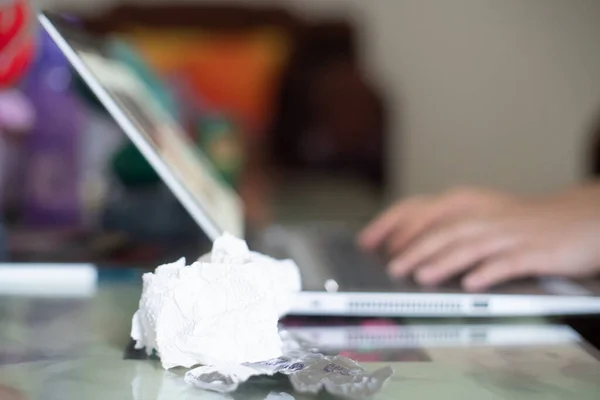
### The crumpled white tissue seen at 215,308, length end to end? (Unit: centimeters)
around 9.6 cm

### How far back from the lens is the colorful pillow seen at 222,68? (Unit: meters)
2.477 m, roughly.

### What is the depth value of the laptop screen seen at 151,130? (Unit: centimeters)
Its depth is about 80.0 cm.

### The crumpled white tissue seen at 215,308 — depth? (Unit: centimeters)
61.6 cm.

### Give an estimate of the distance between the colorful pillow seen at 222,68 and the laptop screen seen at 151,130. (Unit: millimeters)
Somewhere around 1695 mm.

